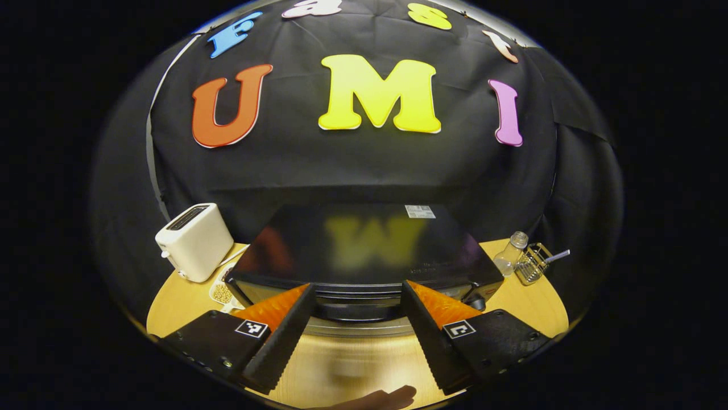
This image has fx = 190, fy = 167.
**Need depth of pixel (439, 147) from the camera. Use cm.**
43.8 cm.

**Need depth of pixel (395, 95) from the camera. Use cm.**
38.8 cm.

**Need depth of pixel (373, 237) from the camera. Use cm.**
21.9 cm.

